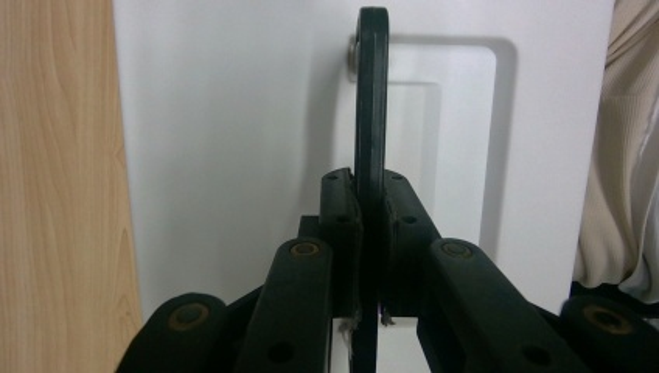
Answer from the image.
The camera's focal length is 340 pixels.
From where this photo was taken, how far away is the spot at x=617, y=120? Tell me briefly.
Looks like 31.6 centimetres.
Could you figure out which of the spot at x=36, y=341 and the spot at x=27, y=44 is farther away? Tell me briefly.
The spot at x=36, y=341 is deeper.
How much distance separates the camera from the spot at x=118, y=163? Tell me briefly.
Estimated at 33.0 centimetres.
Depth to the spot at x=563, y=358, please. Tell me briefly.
That's 4.7 centimetres.
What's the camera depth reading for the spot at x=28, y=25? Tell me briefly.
I'd estimate 31.4 centimetres.
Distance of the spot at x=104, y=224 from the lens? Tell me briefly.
Looks like 34.2 centimetres.
